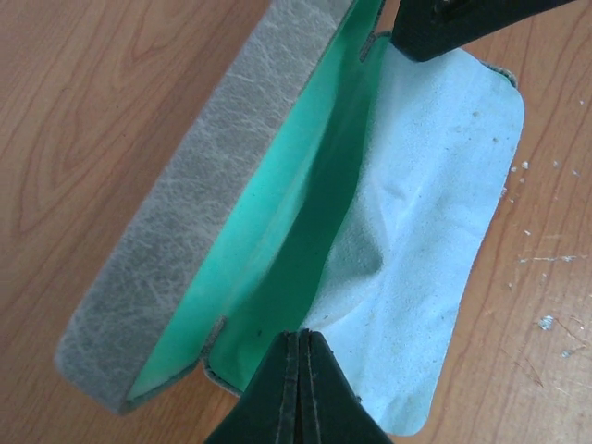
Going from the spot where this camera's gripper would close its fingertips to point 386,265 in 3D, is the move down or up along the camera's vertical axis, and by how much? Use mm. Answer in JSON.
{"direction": "up", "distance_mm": 21}

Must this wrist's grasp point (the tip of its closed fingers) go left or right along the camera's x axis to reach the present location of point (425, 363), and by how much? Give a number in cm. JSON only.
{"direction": "right", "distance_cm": 4.6}

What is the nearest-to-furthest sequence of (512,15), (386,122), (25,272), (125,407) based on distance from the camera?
(125,407)
(512,15)
(386,122)
(25,272)

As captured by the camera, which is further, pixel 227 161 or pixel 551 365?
pixel 551 365

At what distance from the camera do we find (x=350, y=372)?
120 millimetres

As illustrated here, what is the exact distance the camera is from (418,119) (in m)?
0.13

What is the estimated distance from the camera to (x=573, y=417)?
0.421 feet

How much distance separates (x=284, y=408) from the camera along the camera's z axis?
0.06 meters

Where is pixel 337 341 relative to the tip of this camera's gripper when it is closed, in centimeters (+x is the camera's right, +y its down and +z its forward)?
(1.3, 0.4, 2.3)

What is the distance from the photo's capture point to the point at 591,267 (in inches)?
5.63

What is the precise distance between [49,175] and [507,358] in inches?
8.30

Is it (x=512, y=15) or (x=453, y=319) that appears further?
(x=453, y=319)

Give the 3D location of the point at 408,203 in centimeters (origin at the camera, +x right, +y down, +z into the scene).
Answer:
(4.2, -0.7, 13.1)

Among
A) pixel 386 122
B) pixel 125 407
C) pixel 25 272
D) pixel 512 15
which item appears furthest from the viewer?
pixel 25 272

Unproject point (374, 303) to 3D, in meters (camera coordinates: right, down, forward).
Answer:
(0.028, 0.028, 0.126)

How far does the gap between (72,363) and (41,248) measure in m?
0.12

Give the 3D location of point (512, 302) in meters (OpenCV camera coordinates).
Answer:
(0.086, 0.031, 0.141)

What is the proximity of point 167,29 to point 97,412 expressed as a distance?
0.600 feet

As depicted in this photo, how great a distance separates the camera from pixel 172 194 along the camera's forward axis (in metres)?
0.07

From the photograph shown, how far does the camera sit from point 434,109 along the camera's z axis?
0.436ft

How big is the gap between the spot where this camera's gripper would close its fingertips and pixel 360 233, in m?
0.04

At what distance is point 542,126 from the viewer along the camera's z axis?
162 millimetres

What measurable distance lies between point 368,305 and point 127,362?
8.3 cm

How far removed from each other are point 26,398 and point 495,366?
0.18 m

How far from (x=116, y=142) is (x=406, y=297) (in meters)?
0.15

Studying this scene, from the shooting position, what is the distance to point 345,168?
149 millimetres

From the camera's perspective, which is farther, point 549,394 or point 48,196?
point 48,196
